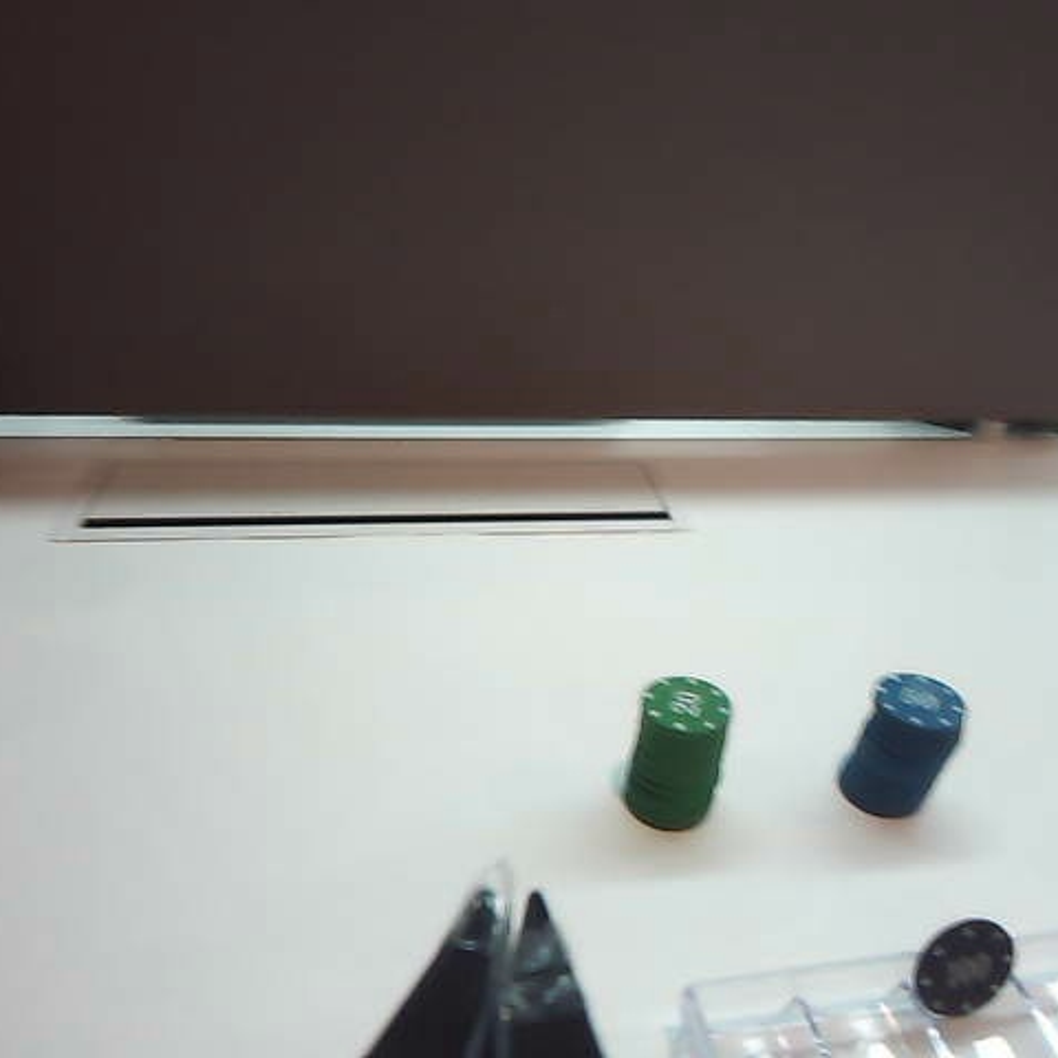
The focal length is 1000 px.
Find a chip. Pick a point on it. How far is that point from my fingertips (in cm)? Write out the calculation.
Where the fingertips would meet: pixel (505, 932), depth ≈ 9.5 cm
Chip: pixel (964, 966), depth ≈ 34.5 cm
Ahead = object depth - fingertip depth = 34.5 - 9.5 = 25.0 cm
Right of the fingertips ≈ 13.3 cm
Down from the fingertips ≈ 11.1 cm
Distance = sqrt(ahead^2 + right^2 + down^2) = sqrt(25.0^2 + 13.3^2 + 11.1^2) = 30.4 cm
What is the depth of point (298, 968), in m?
0.351
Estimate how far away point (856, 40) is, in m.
0.663
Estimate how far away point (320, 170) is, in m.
0.641
